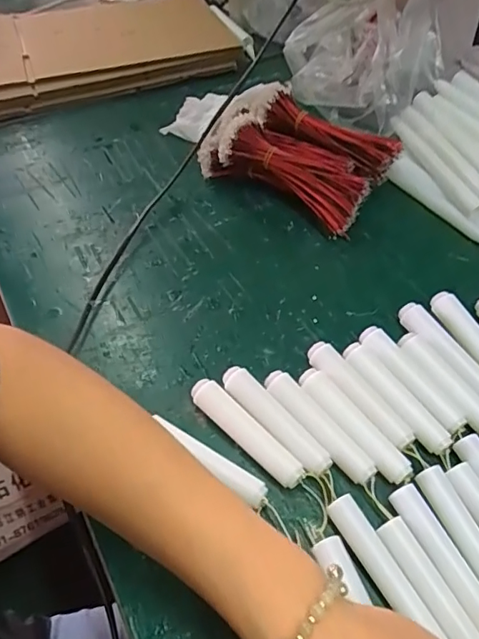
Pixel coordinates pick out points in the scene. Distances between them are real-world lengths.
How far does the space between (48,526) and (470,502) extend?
2.972 feet

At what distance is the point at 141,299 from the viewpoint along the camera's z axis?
0.42 m

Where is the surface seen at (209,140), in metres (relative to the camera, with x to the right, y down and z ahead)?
(-0.029, -0.170, 0.485)

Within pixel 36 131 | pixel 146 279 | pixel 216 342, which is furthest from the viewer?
pixel 36 131

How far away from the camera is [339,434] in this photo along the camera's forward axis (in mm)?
320

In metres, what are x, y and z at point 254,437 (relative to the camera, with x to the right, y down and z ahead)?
(0.010, 0.075, 0.323)

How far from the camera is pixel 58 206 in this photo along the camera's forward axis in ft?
1.63

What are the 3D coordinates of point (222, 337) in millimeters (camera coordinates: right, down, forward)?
(-13, 13, 387)

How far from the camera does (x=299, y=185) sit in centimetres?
45.3

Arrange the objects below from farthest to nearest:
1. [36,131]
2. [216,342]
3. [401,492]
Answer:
[36,131]
[216,342]
[401,492]

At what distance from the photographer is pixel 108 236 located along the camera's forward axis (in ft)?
1.52

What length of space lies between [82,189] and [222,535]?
0.40 meters

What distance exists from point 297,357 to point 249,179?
8.21 inches

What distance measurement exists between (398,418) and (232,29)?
0.55 m

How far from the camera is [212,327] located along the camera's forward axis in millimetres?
395

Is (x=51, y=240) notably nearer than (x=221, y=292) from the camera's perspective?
No

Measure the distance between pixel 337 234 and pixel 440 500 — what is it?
23.5 cm

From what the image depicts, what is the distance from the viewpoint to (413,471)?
30.6 centimetres

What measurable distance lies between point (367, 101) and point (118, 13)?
404mm

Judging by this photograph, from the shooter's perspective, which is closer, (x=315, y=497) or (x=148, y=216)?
(x=315, y=497)

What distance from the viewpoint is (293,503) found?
0.31 m

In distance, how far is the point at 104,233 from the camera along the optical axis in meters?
0.47

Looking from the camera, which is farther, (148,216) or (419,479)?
(148,216)
